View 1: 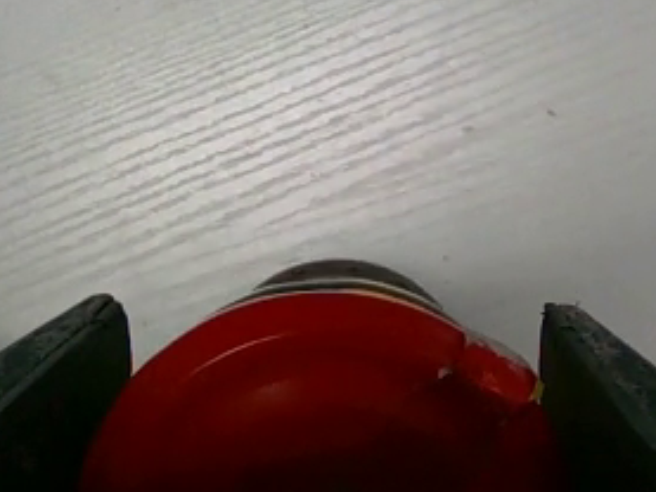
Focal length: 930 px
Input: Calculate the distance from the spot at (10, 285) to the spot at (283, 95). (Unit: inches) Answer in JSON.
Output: {"result_in": 3.8}
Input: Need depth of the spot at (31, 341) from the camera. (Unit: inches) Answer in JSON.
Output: {"result_in": 4.9}
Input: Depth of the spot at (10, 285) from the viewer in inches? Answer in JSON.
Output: {"result_in": 10.7}
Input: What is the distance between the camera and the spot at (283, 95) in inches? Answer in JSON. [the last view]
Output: {"result_in": 10.5}
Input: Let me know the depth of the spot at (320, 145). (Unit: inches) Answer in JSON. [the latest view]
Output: {"result_in": 10.5}
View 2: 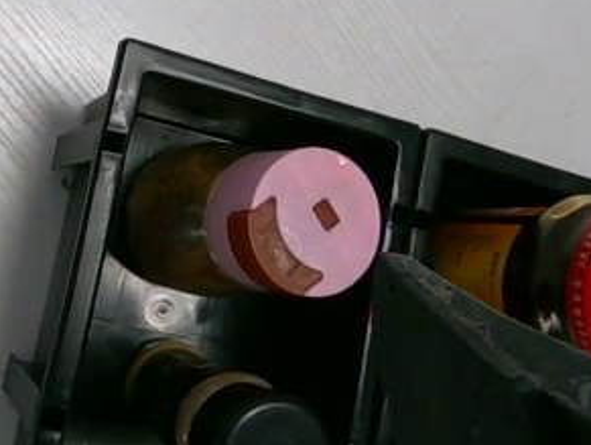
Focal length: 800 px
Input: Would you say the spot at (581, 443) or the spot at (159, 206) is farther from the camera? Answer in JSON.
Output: {"result": "spot at (159, 206)"}
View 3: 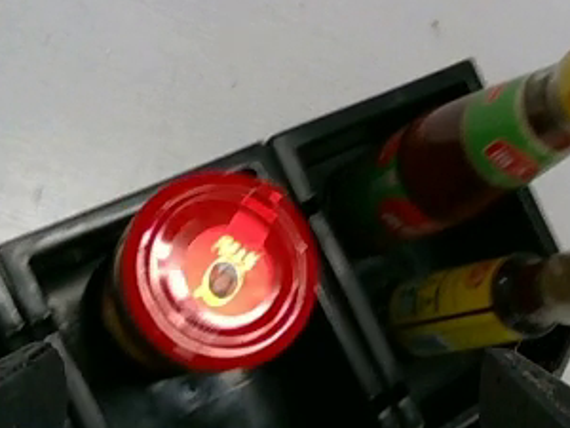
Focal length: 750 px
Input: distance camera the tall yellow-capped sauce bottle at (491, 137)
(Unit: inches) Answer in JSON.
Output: {"result_in": 11.2}
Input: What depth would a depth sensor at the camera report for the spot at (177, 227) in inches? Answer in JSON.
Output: {"result_in": 9.5}
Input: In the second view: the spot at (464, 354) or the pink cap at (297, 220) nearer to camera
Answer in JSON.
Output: {"result": "spot at (464, 354)"}
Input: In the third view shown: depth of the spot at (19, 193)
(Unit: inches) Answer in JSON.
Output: {"result_in": 14.2}
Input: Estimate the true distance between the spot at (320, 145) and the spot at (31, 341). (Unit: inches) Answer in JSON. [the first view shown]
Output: {"result_in": 6.0}
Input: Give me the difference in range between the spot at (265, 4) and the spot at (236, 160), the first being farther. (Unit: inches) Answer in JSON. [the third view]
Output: {"result_in": 4.5}
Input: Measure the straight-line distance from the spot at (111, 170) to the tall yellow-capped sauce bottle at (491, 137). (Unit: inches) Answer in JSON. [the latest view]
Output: {"result_in": 7.5}
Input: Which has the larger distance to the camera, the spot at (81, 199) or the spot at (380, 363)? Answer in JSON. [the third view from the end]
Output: {"result": "spot at (81, 199)"}
